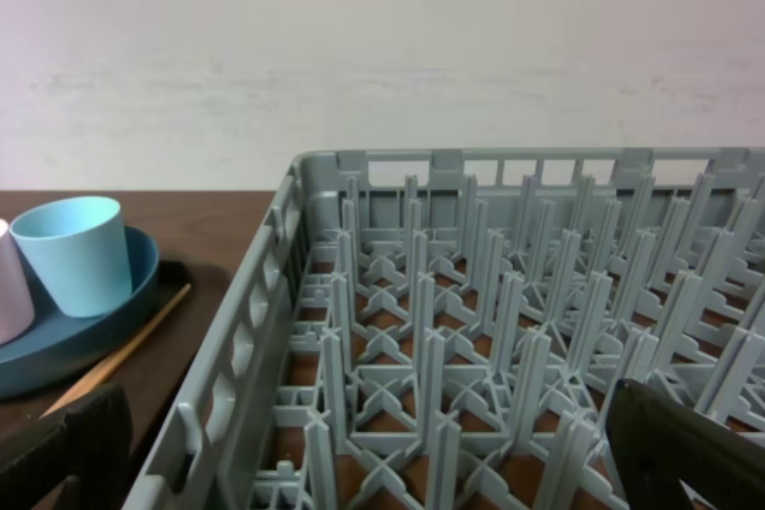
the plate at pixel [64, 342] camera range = 30.3 centimetres
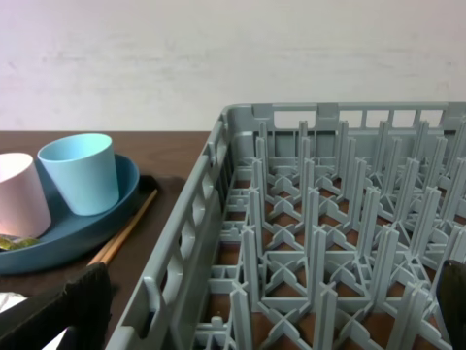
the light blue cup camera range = 33.5 centimetres
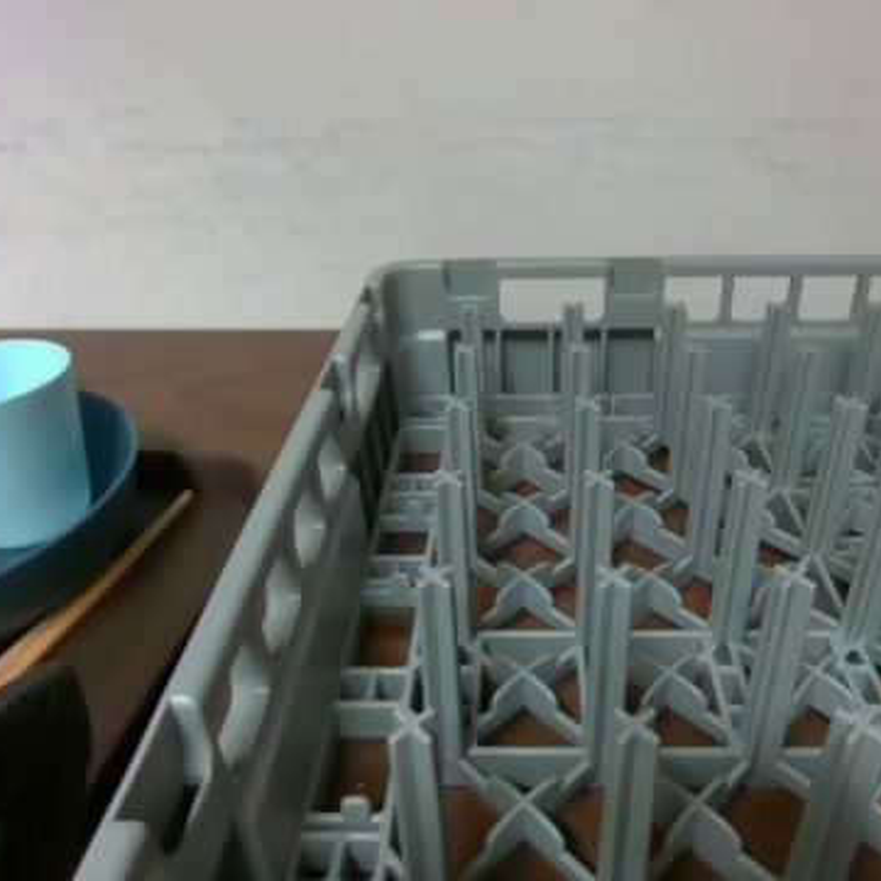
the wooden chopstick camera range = 32.4 centimetres
